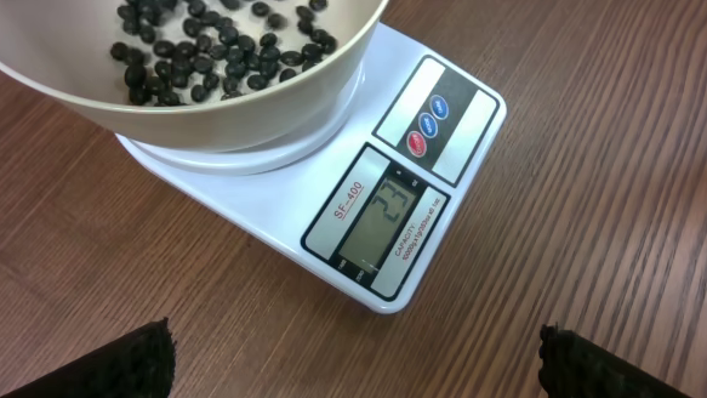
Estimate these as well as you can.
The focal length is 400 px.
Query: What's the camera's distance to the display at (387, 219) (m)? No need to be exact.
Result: about 0.21 meters
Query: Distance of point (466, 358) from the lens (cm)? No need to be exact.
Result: about 20 centimeters
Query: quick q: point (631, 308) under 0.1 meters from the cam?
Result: nope
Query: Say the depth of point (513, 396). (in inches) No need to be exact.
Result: about 8 inches
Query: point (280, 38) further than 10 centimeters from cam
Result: yep
